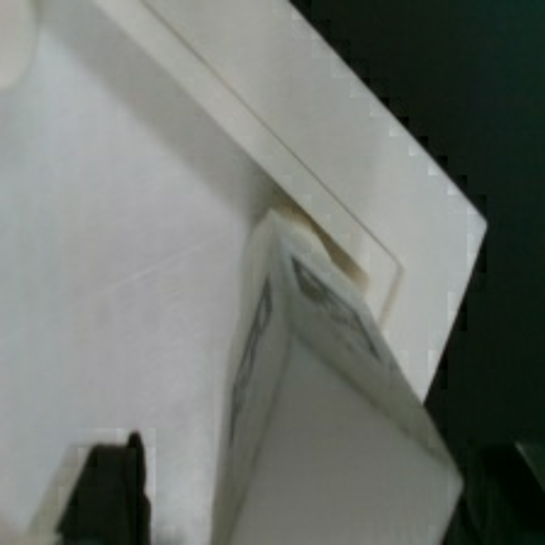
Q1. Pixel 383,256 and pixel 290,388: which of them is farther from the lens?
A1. pixel 383,256

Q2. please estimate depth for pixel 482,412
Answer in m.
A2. 0.164

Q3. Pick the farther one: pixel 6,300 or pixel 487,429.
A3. pixel 487,429

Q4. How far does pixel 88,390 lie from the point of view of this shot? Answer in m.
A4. 0.151

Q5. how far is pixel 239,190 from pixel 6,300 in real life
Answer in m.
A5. 0.090

